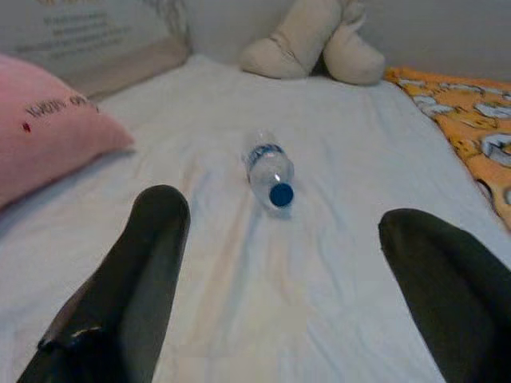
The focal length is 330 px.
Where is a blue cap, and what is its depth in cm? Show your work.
Pixel: (281, 195)
Edge pixels: (281, 183), (281, 207)
Apparent size = 207 - 183 = 24 px
Actual size ≈ 2.9 cm
Distance from the camera = focal length * actual size / apparent size = 330 * 2.9 / 24 = 39.9 cm
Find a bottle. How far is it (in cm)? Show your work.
Pixel: (270, 171)
Edge pixels: (248, 174), (292, 166)
Apparent size = sqrt((292 - 248)^2 + (174 - 166)^2) = 45 px
Actual size ≈ 6.2 cm
Distance from the camera = focal length * actual size / apparent size = 330 * 6.2 / 45 = 45.5 cm
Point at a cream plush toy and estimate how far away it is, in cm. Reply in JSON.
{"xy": [316, 25], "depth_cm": 100.8}
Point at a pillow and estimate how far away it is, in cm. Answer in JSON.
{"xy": [53, 131], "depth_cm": 38.3}
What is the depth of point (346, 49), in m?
1.02
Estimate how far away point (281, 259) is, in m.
0.35
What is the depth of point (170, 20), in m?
1.08
